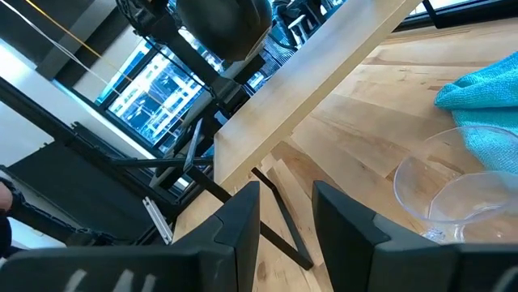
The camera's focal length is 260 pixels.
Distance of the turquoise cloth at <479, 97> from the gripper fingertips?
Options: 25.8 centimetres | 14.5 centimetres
25.8 centimetres
